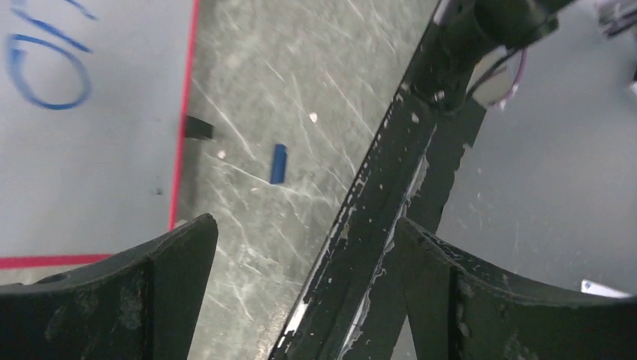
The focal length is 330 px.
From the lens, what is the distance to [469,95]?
0.425 metres

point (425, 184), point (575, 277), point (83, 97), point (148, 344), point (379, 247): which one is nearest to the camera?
point (148, 344)

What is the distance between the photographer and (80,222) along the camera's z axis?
19.5 cm

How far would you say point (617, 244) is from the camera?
0.480m

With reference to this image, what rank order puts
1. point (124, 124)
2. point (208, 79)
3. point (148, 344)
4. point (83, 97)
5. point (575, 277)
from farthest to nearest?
point (575, 277), point (208, 79), point (124, 124), point (83, 97), point (148, 344)

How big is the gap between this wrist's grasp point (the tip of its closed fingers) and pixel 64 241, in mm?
147

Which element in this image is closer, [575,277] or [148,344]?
[148,344]

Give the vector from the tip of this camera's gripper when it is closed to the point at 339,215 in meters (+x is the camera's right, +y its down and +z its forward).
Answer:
(0.029, 0.018, 0.196)

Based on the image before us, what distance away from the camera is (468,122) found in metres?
0.418

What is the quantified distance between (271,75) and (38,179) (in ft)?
0.753

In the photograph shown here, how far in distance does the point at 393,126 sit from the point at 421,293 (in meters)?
0.299

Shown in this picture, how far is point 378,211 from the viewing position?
36.0 cm

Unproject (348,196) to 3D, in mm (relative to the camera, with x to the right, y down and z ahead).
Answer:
(34, 16, 353)

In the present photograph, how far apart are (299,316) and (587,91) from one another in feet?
1.849

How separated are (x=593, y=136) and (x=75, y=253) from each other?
0.662m

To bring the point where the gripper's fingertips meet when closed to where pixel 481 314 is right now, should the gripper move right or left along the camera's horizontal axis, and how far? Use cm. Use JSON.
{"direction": "right", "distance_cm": 4.2}

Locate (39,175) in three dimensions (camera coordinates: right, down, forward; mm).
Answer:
(-152, -4, 175)

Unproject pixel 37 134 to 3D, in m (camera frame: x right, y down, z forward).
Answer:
(-0.153, -0.026, 0.175)

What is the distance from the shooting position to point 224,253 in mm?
303

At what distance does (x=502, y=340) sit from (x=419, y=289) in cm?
4.9

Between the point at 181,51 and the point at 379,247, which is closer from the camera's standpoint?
the point at 181,51

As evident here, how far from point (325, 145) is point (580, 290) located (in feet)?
1.344

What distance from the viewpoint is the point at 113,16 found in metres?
0.220

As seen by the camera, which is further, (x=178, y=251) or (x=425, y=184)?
(x=425, y=184)

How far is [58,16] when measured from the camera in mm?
186

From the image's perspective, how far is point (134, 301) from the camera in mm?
82

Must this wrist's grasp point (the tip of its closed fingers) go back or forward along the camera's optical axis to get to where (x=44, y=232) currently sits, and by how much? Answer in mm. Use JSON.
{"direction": "forward", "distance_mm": 27}
